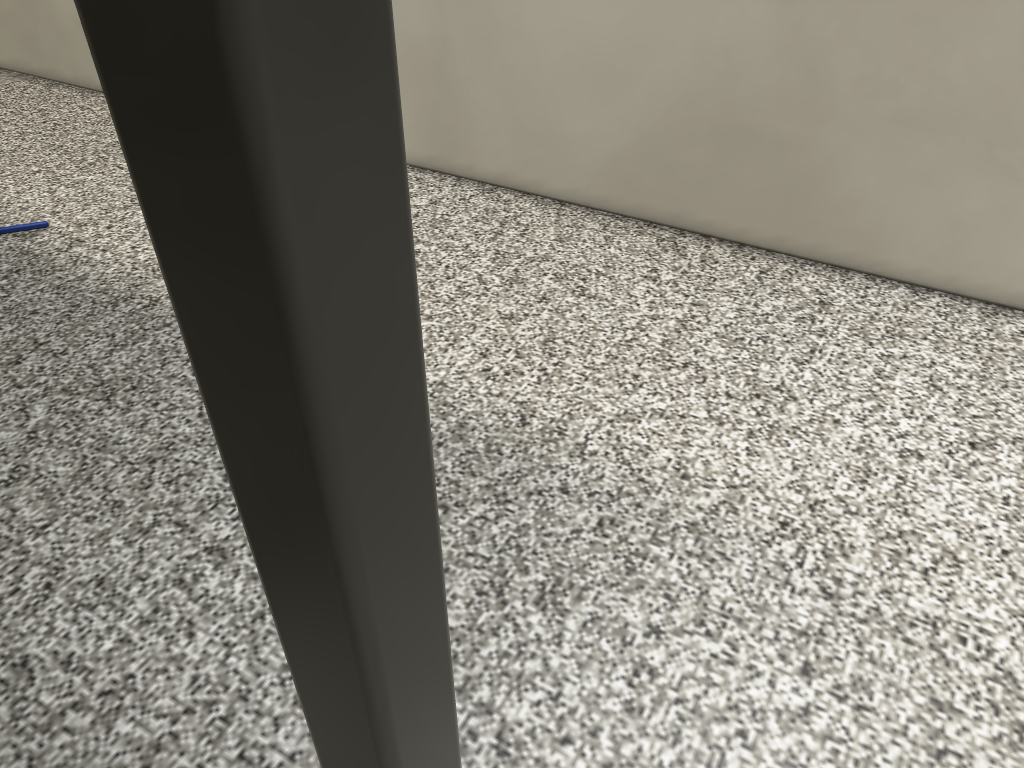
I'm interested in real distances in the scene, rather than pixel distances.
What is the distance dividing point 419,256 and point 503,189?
0.311 meters

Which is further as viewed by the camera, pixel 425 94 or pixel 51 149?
pixel 51 149

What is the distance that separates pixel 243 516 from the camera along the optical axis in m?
0.347

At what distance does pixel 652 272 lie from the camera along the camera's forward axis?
1293 millimetres

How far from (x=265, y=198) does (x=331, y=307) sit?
0.046m

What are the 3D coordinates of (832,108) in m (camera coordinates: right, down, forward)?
(0.483, -0.415, 1.168)

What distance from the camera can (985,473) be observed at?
916 millimetres

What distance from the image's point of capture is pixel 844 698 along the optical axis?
69.3 centimetres

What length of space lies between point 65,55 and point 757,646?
2214 millimetres

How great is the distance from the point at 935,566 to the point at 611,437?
37.7 cm

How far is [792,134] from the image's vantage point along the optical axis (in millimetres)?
1217

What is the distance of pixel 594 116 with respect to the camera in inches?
53.96

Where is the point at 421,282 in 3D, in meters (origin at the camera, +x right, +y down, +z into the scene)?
(-0.148, -0.166, 1.270)

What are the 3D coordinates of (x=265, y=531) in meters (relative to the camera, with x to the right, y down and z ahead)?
(-0.109, 0.065, 0.344)

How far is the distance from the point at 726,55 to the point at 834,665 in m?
0.912

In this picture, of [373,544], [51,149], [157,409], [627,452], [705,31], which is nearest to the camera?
[373,544]

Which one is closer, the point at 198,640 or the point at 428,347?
the point at 198,640

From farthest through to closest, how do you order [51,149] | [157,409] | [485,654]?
[51,149] > [157,409] > [485,654]

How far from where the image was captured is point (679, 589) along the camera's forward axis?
2.583 feet

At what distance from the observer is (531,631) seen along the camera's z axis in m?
0.749

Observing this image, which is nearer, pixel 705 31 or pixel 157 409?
pixel 157 409

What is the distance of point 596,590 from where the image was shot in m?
0.787

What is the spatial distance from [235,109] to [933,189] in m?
1.201
